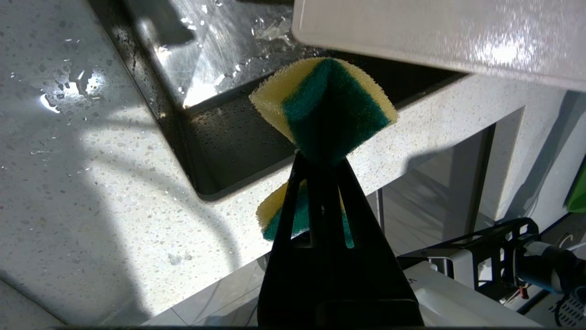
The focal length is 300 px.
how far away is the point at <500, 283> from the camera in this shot ~59.2 cm
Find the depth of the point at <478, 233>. ~59.0 cm
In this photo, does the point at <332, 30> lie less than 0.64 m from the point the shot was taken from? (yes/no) Yes
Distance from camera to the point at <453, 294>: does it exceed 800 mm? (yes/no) No
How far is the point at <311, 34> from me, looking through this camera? ~26.8 cm
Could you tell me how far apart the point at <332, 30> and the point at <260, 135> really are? ~15.0 cm
